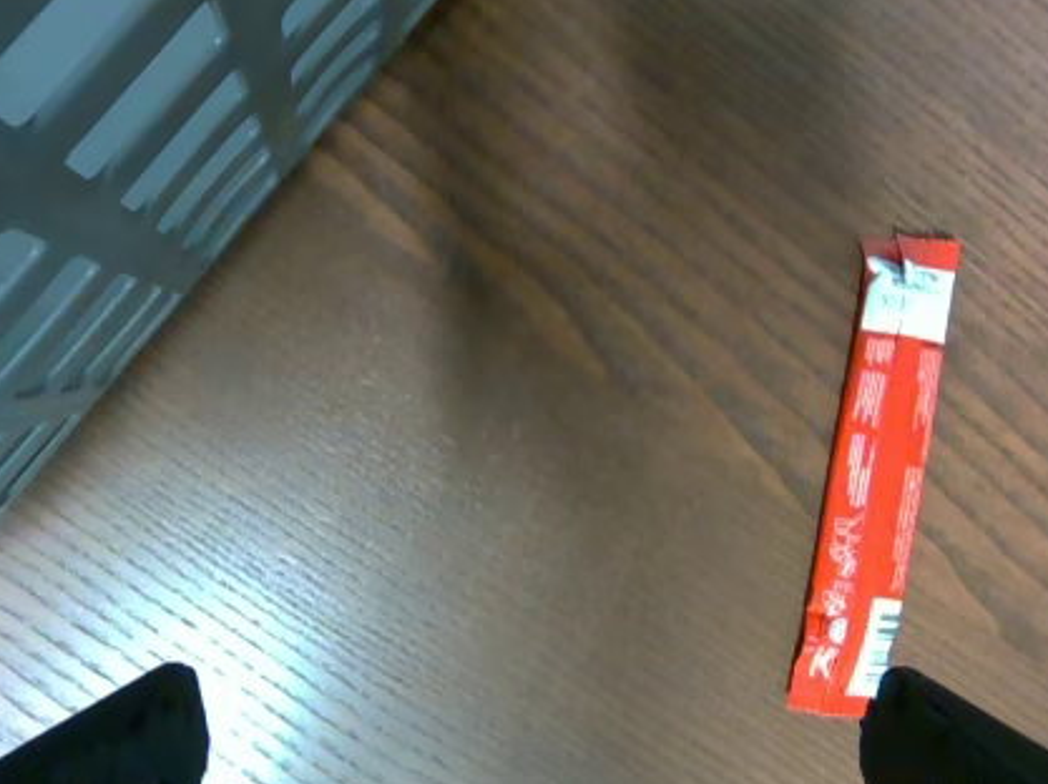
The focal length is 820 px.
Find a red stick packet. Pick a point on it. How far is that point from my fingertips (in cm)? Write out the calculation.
Where the fingertips would meet: pixel (520, 713), depth ≈ 9.5 cm
Red stick packet: pixel (911, 262), depth ≈ 26.3 cm
Forward = object depth − fingertip depth = 26.3 − 9.5 = 16.8 cm
Right of the fingertips ≈ 12.4 cm
Down from the fingertips ≈ -8.6 cm
Straight-line distance = √(forward² + right² + down²) = √(16.8² + 12.4² + (-8.6)²) = 22.6 cm
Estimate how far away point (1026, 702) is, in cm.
27.6
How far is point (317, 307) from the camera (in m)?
0.24
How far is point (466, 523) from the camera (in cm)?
25.0
